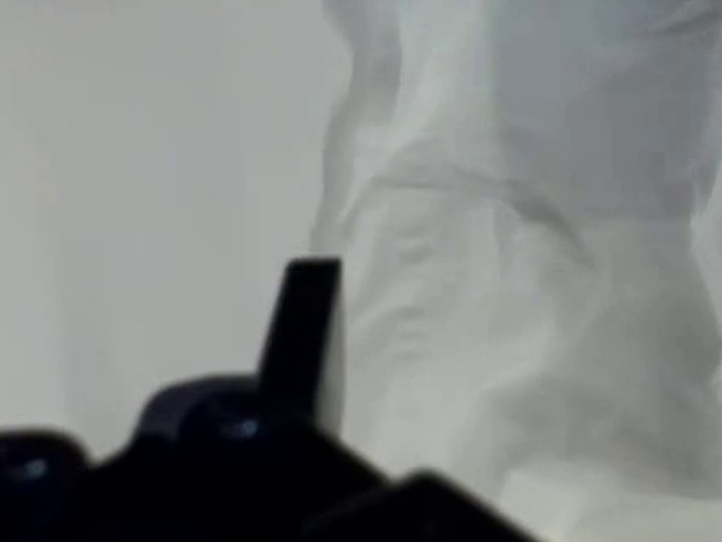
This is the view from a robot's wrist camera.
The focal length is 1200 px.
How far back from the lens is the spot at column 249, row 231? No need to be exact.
28 cm

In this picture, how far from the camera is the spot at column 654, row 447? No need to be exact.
30 cm

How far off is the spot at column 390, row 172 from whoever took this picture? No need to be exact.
28 cm

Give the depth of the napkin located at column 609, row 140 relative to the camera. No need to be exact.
28 cm

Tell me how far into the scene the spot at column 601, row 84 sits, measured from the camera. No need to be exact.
28 cm

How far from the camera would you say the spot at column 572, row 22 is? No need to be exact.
28 cm

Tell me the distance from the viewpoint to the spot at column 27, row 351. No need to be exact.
28 cm

